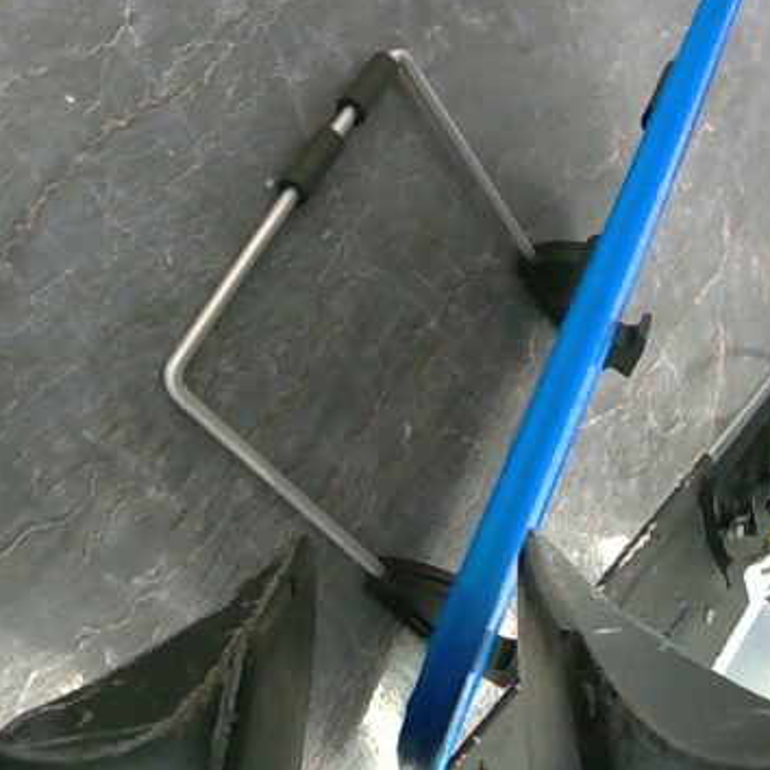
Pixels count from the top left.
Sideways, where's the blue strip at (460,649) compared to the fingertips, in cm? right 0.7 centimeters
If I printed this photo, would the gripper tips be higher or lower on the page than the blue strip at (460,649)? higher
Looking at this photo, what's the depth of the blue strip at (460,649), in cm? around 11.6 centimeters
